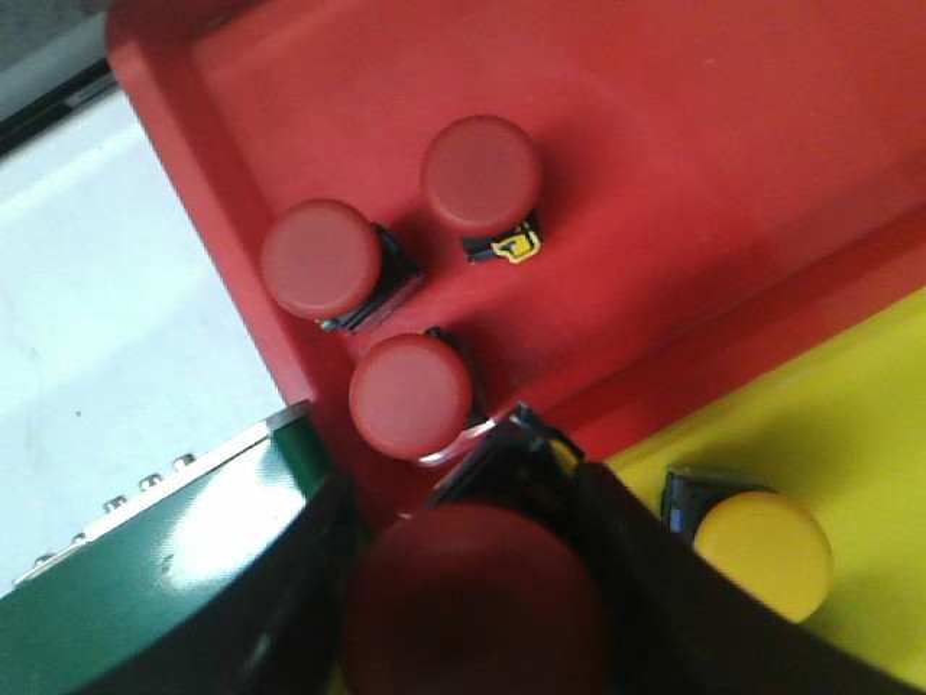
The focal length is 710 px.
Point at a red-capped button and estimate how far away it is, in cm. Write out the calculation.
Position in the image: (323, 257)
Edge pixels: (262, 259), (381, 259)
Size in the image = 381 - 262 = 119 px
Actual size ≈ 3.8 cm
Depth = focal length * actual size / size in the image = 710 * 3.8 / 119 = 22.7 cm
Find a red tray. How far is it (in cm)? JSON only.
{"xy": [731, 209], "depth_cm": 28.4}
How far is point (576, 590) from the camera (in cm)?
8.9
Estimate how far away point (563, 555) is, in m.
0.091
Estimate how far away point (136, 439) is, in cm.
31.0
